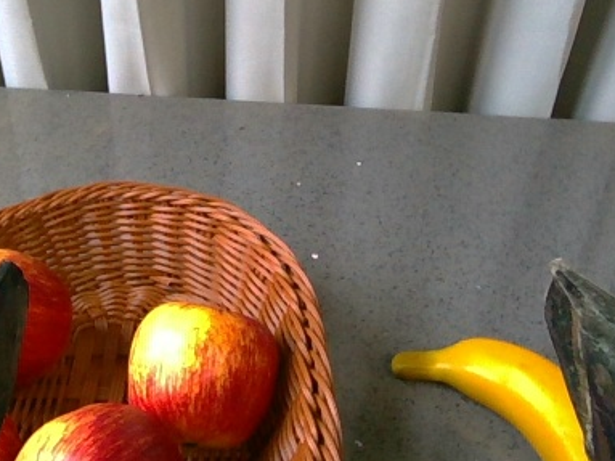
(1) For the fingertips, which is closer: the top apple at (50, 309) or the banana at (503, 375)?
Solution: The top apple.
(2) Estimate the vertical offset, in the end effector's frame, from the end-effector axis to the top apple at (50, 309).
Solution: Down 17.1 centimeters.
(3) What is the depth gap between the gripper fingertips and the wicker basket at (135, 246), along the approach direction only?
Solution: 26.3 centimeters.
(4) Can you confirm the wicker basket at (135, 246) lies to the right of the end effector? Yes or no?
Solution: No.
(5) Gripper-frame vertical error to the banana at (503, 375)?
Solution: Down 21.3 centimeters.
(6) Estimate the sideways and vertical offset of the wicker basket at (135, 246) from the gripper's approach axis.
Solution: Left 6.6 centimeters and down 20.1 centimeters.
